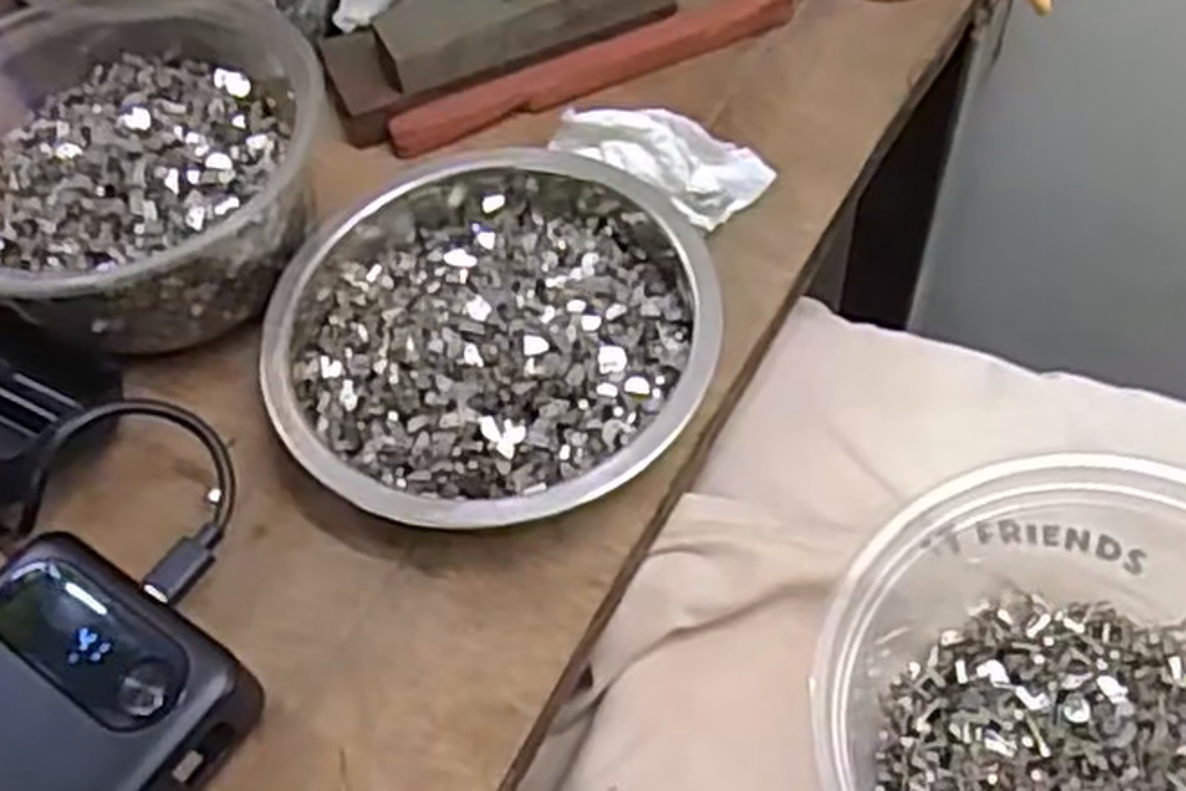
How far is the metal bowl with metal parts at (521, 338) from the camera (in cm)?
32.6
